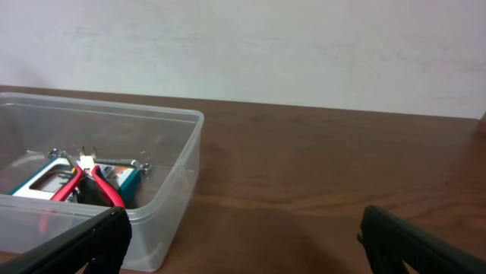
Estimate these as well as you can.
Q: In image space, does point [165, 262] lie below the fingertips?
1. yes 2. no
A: 1. yes
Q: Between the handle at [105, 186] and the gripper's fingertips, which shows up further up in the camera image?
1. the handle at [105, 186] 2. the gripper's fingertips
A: 1. the handle at [105, 186]
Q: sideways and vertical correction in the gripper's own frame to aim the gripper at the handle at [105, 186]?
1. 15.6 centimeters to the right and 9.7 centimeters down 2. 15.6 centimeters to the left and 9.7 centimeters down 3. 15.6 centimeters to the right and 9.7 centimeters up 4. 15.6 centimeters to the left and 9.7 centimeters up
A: 2. 15.6 centimeters to the left and 9.7 centimeters down
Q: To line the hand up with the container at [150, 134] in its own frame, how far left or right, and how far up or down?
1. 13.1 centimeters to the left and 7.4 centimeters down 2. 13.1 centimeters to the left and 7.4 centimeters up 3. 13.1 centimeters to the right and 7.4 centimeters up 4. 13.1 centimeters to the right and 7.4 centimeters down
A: 1. 13.1 centimeters to the left and 7.4 centimeters down
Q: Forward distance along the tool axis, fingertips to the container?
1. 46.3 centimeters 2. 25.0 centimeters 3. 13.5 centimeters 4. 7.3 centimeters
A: 2. 25.0 centimeters
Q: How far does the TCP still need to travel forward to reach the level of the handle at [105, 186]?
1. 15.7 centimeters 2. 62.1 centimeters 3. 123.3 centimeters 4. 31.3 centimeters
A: 1. 15.7 centimeters
